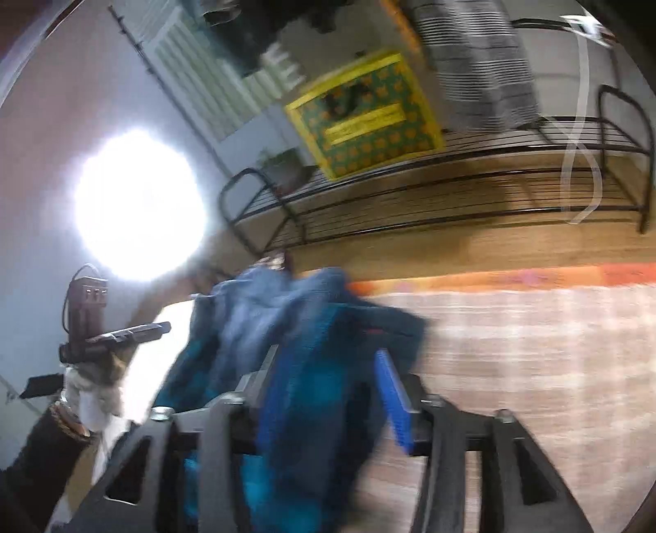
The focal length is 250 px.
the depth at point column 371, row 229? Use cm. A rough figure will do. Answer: Around 86 cm.
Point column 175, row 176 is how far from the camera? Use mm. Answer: Around 476 mm.
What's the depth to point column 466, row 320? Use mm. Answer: Around 163 mm.
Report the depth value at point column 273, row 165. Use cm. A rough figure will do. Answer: Around 84 cm.
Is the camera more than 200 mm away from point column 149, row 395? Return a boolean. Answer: True
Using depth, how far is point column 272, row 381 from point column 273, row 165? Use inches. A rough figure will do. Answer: Around 36 in.
